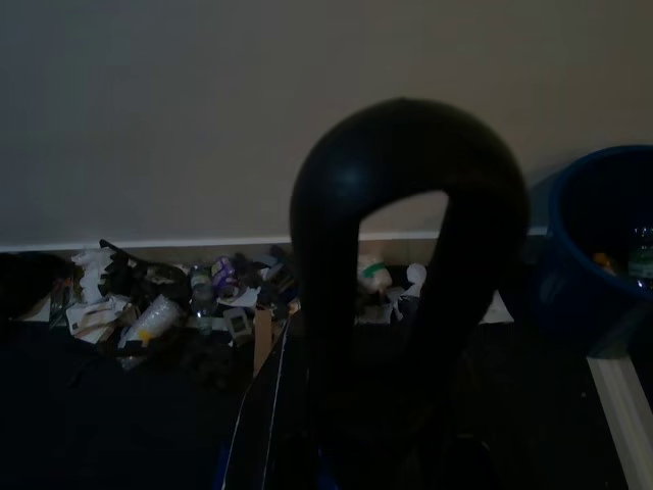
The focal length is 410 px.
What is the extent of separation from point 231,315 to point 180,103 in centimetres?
37.5

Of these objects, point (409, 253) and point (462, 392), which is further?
point (409, 253)

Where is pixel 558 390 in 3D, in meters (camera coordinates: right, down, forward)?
(0.357, 0.227, 0.628)

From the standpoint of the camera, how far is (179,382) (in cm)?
72.1

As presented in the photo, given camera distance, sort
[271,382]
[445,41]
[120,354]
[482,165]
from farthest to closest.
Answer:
1. [120,354]
2. [445,41]
3. [271,382]
4. [482,165]

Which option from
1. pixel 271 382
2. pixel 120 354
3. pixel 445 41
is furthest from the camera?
pixel 120 354

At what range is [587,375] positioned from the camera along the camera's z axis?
0.633 metres

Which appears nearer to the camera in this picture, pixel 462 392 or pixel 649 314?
pixel 462 392

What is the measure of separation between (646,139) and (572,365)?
1.145ft

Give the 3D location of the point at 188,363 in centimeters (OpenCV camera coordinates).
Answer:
(-23.7, 21.2, 71.6)

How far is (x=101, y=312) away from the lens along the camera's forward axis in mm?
795

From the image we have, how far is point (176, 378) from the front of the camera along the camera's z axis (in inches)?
28.63

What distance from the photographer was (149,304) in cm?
79.4

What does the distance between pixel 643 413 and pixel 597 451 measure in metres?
0.090

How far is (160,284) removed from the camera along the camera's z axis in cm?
81.5

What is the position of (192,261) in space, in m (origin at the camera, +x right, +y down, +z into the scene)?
(-0.280, 0.043, 0.873)

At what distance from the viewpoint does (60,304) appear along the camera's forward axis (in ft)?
2.794

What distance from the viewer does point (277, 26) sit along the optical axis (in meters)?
0.499

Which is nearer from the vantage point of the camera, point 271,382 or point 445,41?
point 271,382

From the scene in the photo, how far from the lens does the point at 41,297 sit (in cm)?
88.3

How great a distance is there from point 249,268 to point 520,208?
77.5 centimetres

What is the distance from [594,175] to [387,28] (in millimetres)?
350

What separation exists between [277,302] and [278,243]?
118mm
